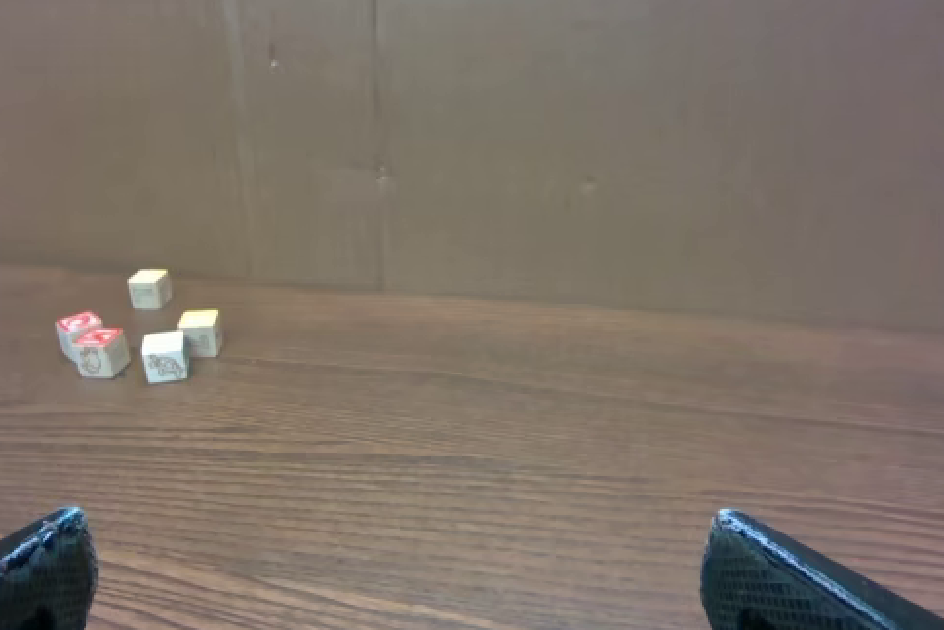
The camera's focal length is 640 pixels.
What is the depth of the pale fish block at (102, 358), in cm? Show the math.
True size ≈ 3.9 cm
Opposite edges: (102, 328), (102, 377)
Size in pixels = 377 - 328 = 49 px
Distance from the camera = focal length · true size / size in pixels = 640 · 3.9 / 49 = 50.9 cm
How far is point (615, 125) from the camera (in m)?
0.537
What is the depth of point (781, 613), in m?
0.077
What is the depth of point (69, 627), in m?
0.088
